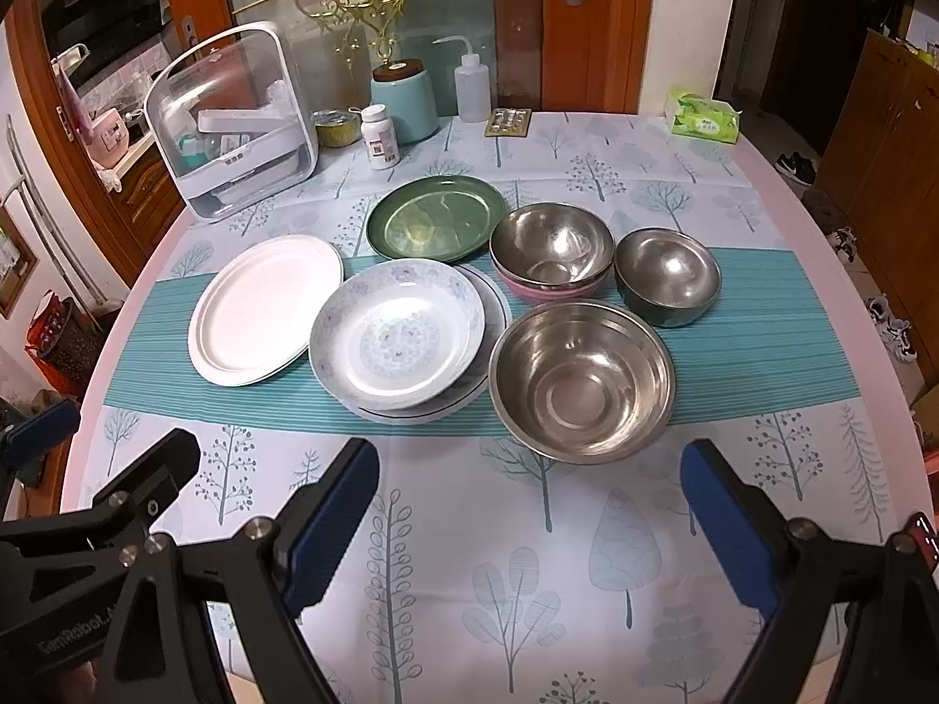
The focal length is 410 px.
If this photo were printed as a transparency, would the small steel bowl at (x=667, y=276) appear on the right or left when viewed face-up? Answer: right
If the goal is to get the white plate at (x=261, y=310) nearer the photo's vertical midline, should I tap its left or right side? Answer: left
